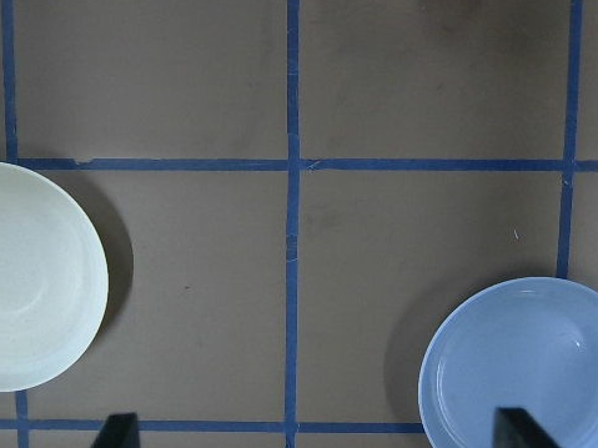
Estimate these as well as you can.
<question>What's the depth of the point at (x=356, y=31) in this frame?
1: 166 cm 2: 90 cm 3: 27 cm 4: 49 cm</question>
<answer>4: 49 cm</answer>
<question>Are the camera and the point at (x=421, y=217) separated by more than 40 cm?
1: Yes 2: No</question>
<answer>1: Yes</answer>
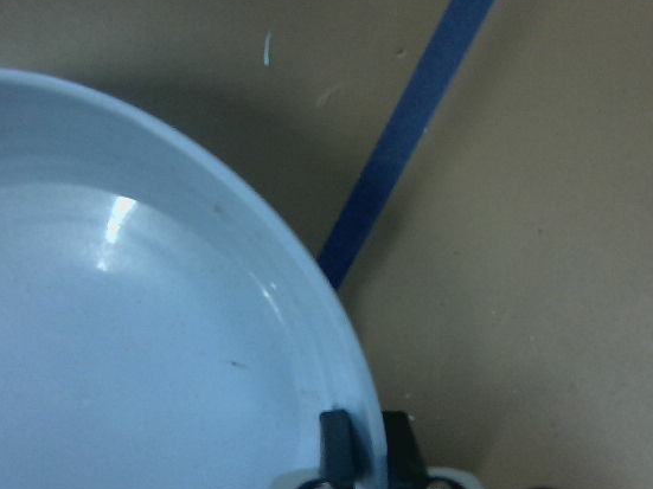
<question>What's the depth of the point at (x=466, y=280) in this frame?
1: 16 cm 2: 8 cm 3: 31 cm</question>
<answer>1: 16 cm</answer>
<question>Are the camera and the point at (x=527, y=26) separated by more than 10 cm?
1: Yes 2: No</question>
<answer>1: Yes</answer>
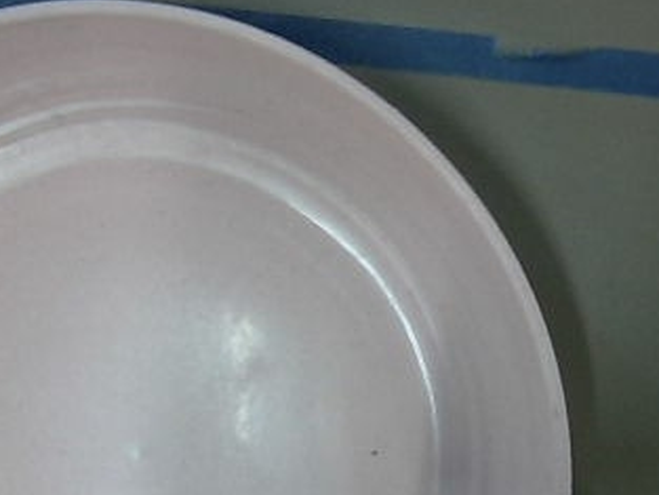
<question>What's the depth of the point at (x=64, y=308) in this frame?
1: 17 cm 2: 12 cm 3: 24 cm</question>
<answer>3: 24 cm</answer>
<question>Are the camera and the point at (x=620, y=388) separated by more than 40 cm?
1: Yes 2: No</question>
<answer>2: No</answer>
